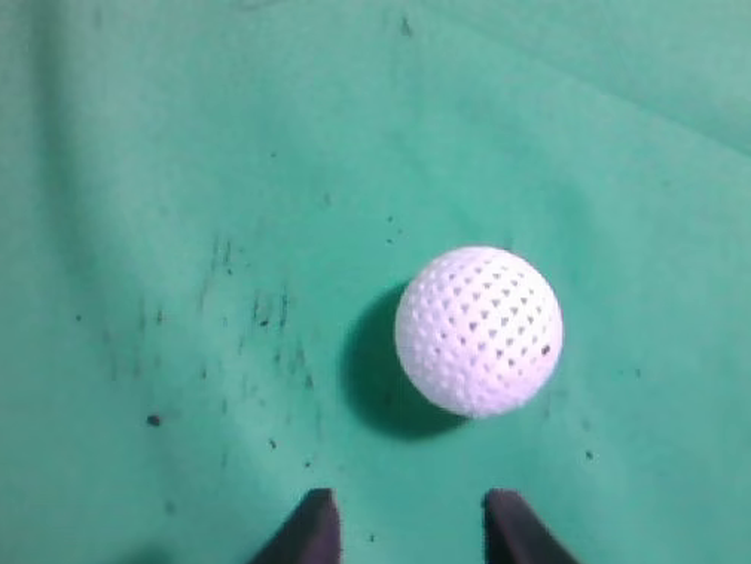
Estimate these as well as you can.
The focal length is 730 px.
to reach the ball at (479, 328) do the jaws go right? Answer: Yes.
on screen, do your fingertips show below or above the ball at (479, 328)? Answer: Below.
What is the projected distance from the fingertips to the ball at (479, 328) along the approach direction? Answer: Around 4.7 centimeters.
